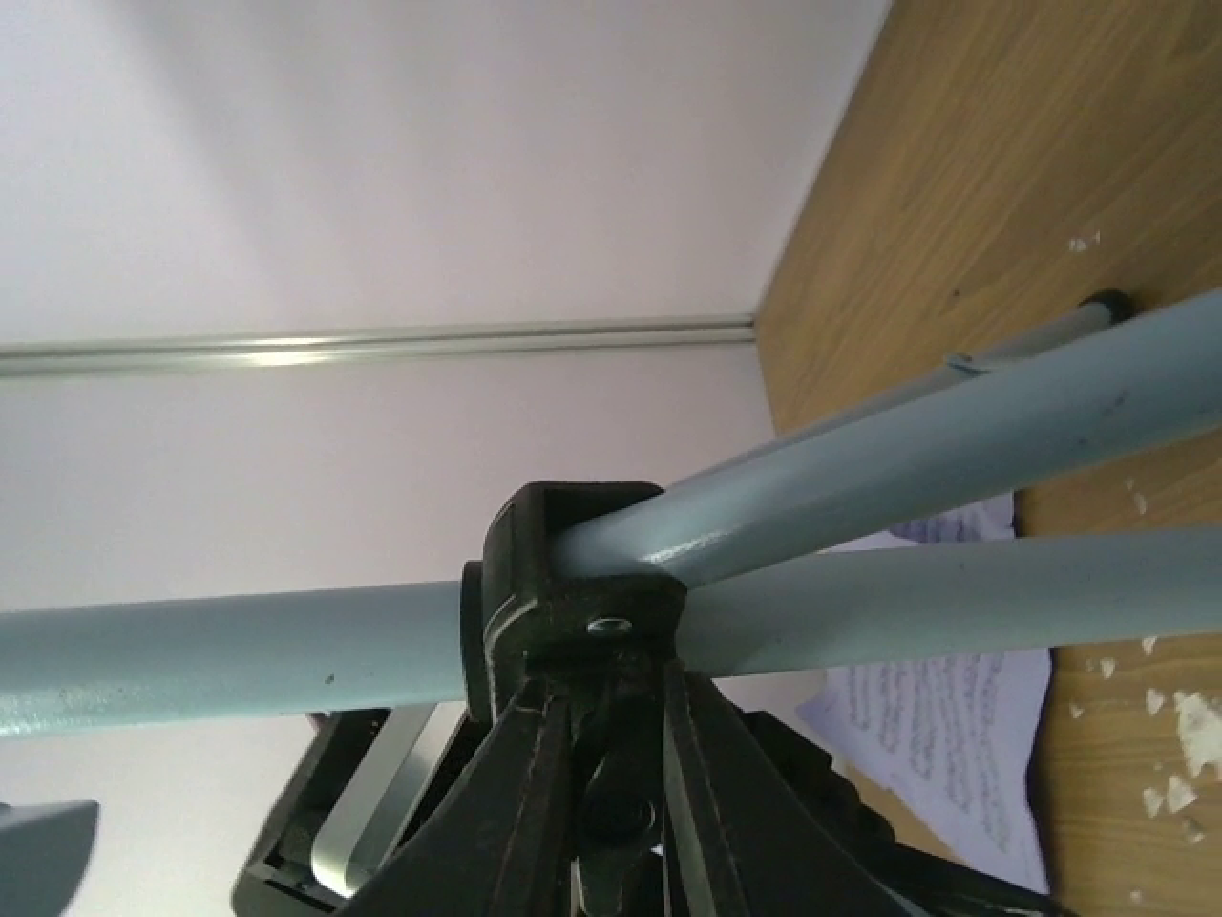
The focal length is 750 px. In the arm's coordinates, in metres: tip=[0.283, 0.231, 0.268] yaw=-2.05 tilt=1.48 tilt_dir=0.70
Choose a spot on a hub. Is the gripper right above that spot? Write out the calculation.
Hub: pixel (573, 574)
Where the gripper would land: (617, 718)
Gap right in the image: about -0.001 m
Gap up in the image: about 0.019 m
Image right, in the arm's axes = (cos(yaw), sin(yaw)) = (cos(-2.05), sin(-2.05)) = (-0.461, -0.887)
Image up, in the arm's axes = (-sin(yaw), cos(yaw)) = (0.887, -0.461)
Move = gap right * image right + gap up * image up = -0.001 * (-0.461, -0.887) + 0.019 * (0.887, -0.461) = (0.017, -0.008) m
Goal = tip + move = (0.283, 0.231) + (0.017, -0.008) = (0.300, 0.223) m
Length of the move = sqrt(0.017^2 + (-0.008)^2) = 0.019 m
Lined up (within 0.02 m)? 0.019 < 0.02, so yes
